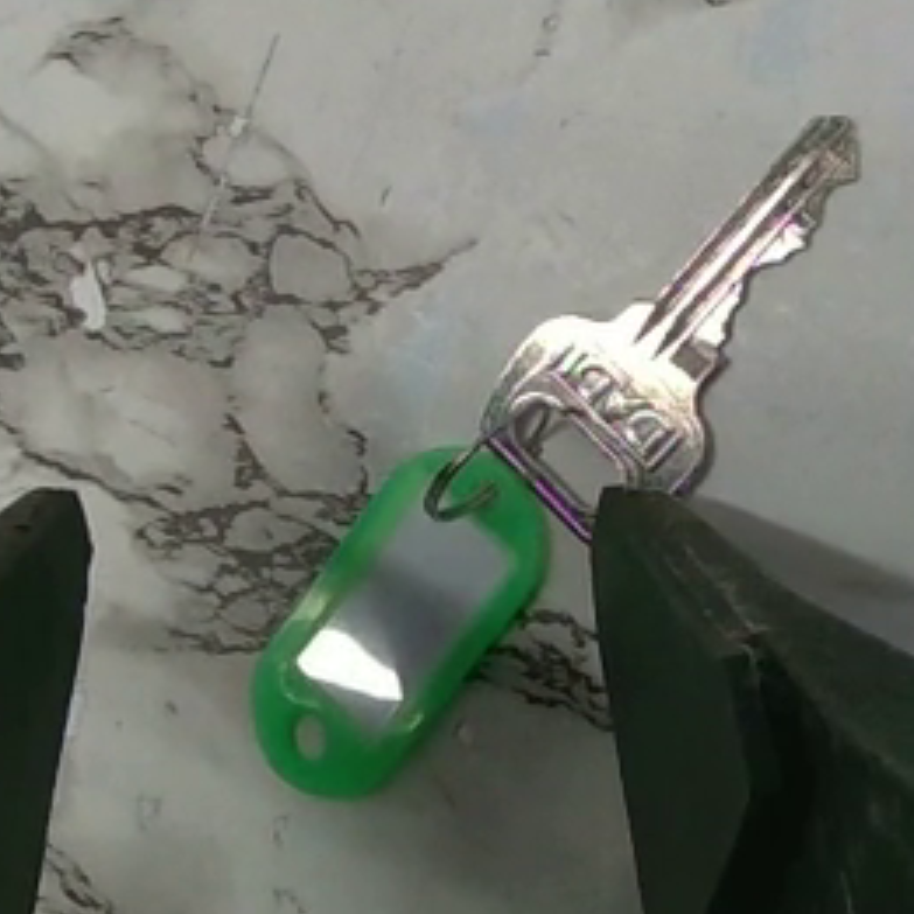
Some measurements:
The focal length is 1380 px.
Looking at the green tag, how wide is it? Reply in plain English. It measures about 2.2 cm.
please estimate depth for the green tag
Reply in plain English. About 16.3 cm from the camera.
Estimate how far the green tag @ (414, 600) lies from the silver key @ (625, 376) in the physical scene. Reply in plain English. It comes to 3.6 cm.
how big is the green tag lengthwise
Reply in plain English. Roughly 4.8 cm.
